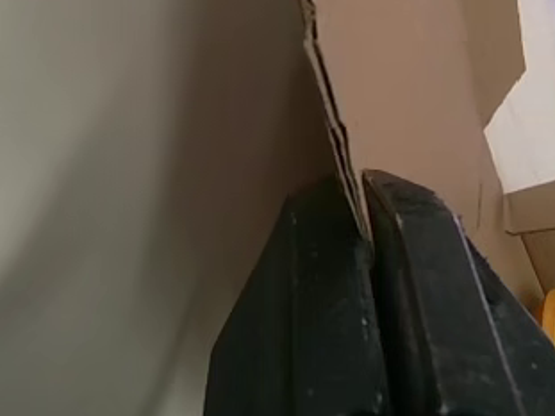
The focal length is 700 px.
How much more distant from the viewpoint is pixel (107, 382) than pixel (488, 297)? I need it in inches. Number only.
1.1
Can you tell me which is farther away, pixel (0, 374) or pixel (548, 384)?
pixel (0, 374)
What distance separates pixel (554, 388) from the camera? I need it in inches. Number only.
2.5
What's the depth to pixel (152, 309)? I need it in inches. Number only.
4.1
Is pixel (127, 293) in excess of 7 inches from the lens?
No
